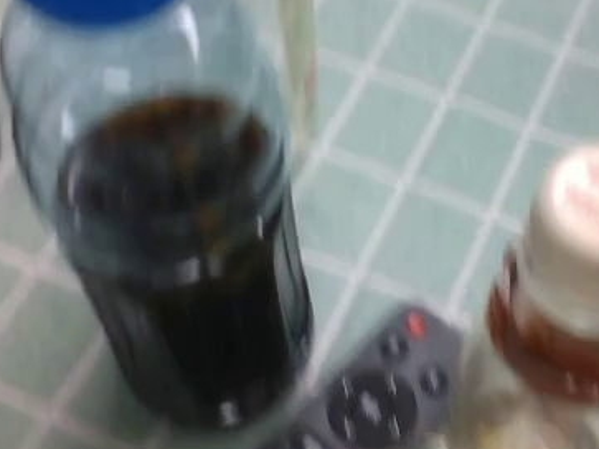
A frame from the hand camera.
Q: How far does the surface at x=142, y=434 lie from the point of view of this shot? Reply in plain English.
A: I'd estimate 36 centimeters.
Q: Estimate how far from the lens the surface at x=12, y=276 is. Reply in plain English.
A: 40 centimeters.
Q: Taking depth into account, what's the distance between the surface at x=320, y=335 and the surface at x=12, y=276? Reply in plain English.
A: It comes to 12 centimeters.
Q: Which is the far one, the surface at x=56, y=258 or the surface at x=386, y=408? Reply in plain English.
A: The surface at x=56, y=258 is deeper.
